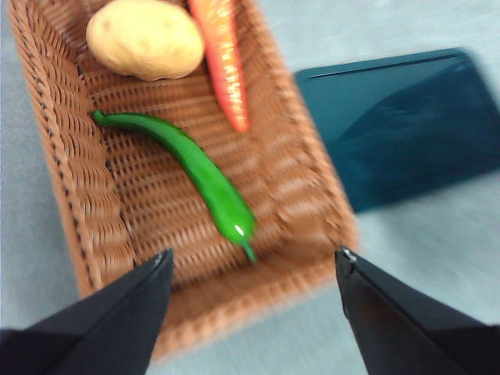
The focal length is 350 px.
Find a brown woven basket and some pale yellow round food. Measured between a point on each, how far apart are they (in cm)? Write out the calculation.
Brown woven basket: pixel (313, 226), depth ≈ 29.2 cm
Pale yellow round food: pixel (144, 37), depth ≈ 28.2 cm
Gap across the image ≈ 20.3 cm
Depth gap = 29.2 - 28.2 = 1.0 cm
Distance = √(gap across the image² + depth gap²) = √(20.3² + 1.0²) = 20.3 cm
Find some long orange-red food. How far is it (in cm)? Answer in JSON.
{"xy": [223, 58], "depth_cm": 31.2}
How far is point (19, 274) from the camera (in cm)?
26.8
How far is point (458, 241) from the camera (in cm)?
37.2
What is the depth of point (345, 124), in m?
0.379
